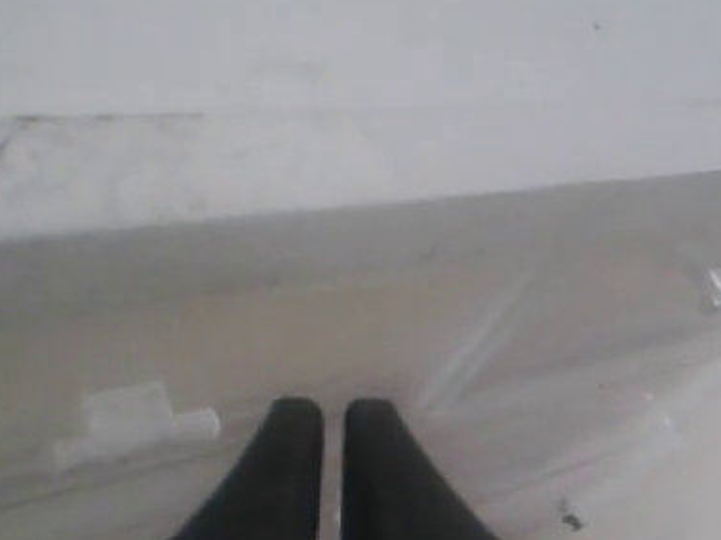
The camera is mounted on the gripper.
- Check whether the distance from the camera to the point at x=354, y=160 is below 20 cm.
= yep
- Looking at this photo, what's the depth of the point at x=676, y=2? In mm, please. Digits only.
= 238
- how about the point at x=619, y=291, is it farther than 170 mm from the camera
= yep
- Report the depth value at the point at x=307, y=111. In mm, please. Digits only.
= 136
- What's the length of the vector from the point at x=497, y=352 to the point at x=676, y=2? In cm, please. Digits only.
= 10.0
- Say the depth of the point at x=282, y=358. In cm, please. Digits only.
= 17.8
